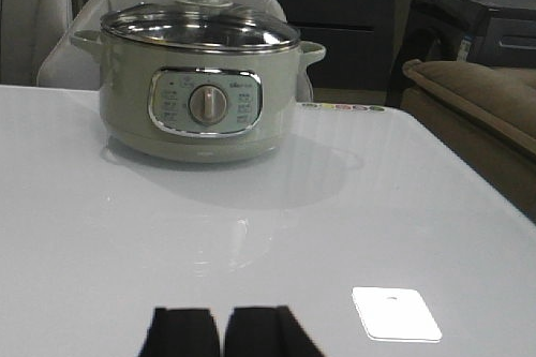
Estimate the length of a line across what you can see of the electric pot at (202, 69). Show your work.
Actual size ≈ 25.7 cm
Opposite edges: (105, 15), (283, 135)
Size in pixels = √((283 - 105)² + (135 - 15)²) = 215 px
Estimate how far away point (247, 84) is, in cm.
55.5
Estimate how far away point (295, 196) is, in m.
0.567
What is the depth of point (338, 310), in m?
0.396
